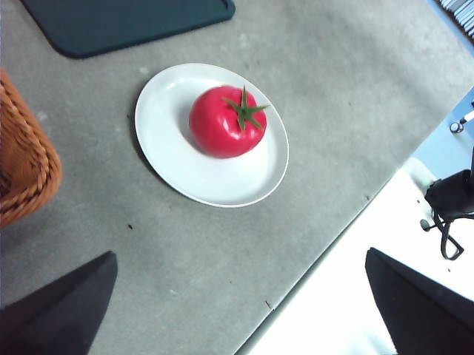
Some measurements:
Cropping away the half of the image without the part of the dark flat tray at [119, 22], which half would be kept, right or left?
Left.
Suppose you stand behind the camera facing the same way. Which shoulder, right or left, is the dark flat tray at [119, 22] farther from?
Right.
